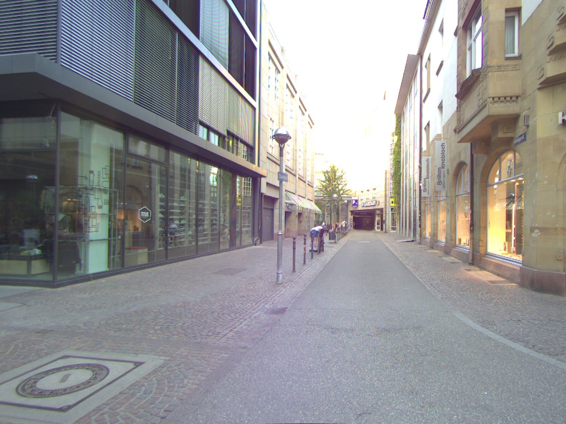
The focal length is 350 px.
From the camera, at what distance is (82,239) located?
896 cm

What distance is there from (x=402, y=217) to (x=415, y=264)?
21.6 m

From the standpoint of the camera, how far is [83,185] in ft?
29.4

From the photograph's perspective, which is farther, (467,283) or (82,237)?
(82,237)

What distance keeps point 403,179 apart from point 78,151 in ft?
91.6

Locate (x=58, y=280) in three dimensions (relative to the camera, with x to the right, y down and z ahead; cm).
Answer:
(-472, 138, 769)

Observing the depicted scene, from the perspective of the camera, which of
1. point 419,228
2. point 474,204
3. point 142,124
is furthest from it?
point 419,228

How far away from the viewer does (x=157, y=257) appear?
36.9 ft

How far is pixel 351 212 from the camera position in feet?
198

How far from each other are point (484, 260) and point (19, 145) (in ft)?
50.0

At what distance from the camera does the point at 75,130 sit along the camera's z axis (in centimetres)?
911

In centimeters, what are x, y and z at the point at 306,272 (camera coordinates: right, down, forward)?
(71, 171, 1022)

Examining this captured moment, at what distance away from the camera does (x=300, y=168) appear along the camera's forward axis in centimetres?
3649

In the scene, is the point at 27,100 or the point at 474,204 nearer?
the point at 27,100

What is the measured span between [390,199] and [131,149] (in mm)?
33344

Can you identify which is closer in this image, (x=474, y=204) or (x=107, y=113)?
(x=107, y=113)

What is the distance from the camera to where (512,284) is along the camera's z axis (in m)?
7.35

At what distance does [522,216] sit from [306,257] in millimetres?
7840

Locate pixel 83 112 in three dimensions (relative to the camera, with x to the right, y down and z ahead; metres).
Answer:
(-4.76, -2.28, 8.70)

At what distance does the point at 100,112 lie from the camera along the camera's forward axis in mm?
8769

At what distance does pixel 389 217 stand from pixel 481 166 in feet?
116

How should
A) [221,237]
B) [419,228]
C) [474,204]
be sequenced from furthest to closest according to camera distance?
[419,228] > [221,237] > [474,204]

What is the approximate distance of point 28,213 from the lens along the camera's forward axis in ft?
60.6
